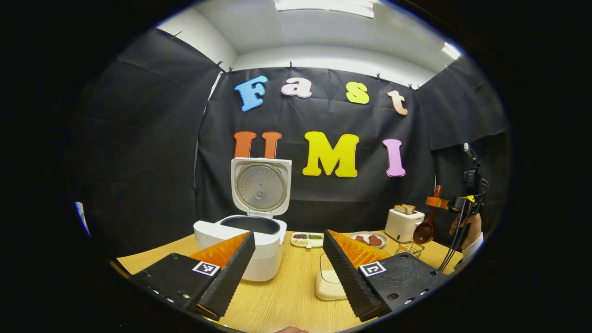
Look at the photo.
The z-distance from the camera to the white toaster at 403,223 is 492 mm.
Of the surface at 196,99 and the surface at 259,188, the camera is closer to the surface at 259,188.
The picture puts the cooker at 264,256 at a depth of 278 mm.
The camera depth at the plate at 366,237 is 602 mm.
